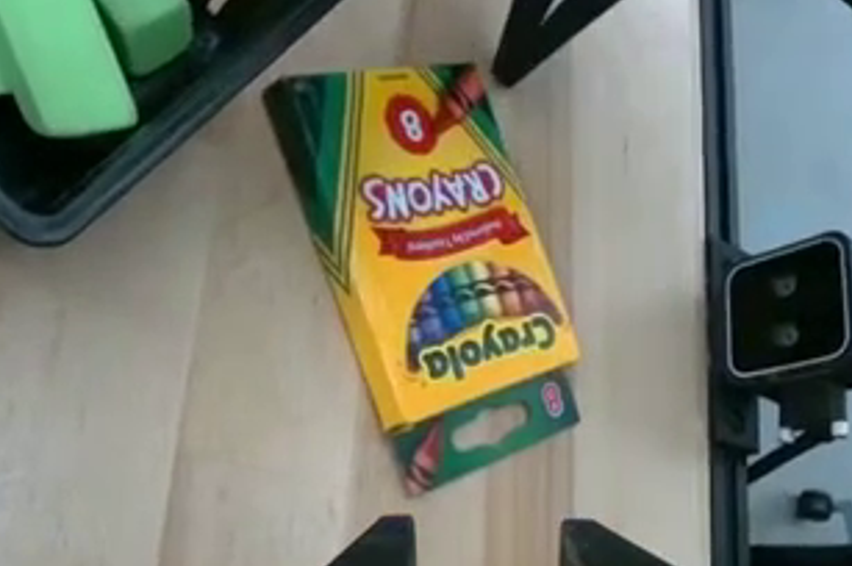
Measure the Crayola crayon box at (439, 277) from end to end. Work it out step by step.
Actual size ≈ 11.4 cm
Endpoints: (364, 73), (505, 453)
Size in pixels = √((505 − 364)² + (453 − 73)²) = 405 px
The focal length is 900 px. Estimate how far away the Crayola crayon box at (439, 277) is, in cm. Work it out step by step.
Distance = focal length × actual size / size in pixels = 900 × 11.4 / 405 = 25.3 cm
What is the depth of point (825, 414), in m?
0.292
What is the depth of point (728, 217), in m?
0.347
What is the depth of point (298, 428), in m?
0.225
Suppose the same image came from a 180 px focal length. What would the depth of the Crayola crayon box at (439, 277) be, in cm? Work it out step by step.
Distance = focal length × actual size / size in pixels = 180 × 11.4 / 405 = 5.1 cm
